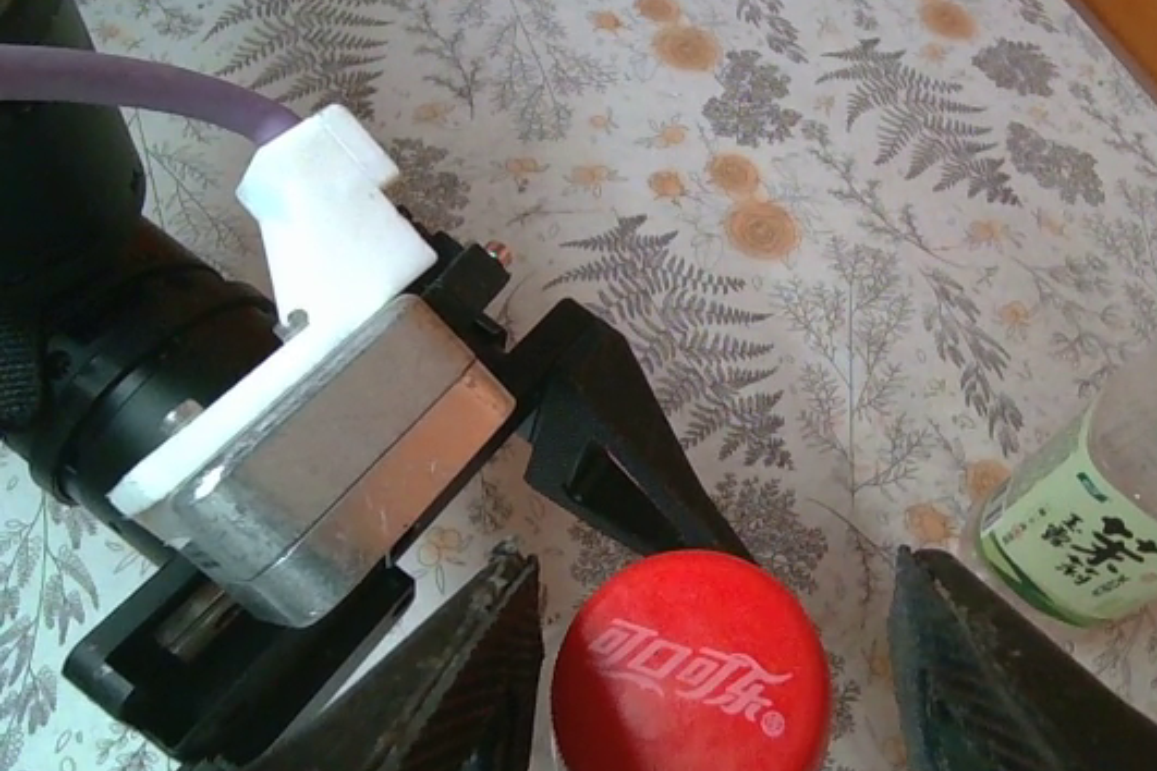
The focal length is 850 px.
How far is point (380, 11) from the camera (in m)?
0.51
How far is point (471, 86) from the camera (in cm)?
48.3
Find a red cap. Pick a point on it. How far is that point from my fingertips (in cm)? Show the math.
Where the fingertips would meet: pixel (718, 594), depth ≈ 9.6 cm
Red cap: pixel (691, 698), depth ≈ 8.4 cm
Ahead = object depth − fingertip depth = 8.4 − 9.6 = -1.2 cm
Right of the fingertips ≈ -0.3 cm
Down from the fingertips ≈ 0.7 cm
Total distance = √(ahead² + right² + down²) = √((-1.2)² + (-0.3)² + 0.7²) = 1.4 cm
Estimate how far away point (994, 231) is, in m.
0.48
